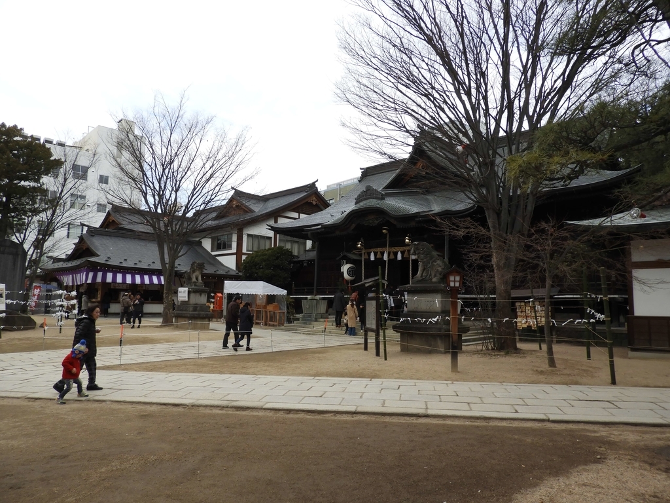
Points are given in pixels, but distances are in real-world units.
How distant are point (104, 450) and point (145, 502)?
1.43 metres

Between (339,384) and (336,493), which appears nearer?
(336,493)

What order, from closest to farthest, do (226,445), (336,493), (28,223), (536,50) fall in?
(336,493) → (226,445) → (536,50) → (28,223)

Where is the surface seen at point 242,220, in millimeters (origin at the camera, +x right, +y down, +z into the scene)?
(-6468, -2171, 31234)

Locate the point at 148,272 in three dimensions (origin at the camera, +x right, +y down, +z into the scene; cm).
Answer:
(-1228, 140, 2939)

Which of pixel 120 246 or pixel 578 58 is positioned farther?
pixel 120 246

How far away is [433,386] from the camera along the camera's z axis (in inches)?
296

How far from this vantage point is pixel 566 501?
130 inches

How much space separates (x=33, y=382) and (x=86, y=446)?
449cm

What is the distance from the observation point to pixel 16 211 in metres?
19.3

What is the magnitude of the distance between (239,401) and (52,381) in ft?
13.4

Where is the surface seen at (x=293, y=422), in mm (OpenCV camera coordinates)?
(-505, 2079, 5434)

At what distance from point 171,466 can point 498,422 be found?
3.81 metres

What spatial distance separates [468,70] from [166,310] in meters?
15.4

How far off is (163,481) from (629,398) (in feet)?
21.5

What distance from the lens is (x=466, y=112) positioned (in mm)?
11109

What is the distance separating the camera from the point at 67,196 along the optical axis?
21328 mm

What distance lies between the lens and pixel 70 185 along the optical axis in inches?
972

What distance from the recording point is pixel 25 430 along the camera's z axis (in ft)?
16.8

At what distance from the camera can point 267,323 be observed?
22469 mm

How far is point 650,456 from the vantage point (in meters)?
4.25

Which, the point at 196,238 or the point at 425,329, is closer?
the point at 425,329

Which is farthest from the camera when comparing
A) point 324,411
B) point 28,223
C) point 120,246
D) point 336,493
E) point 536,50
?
point 120,246
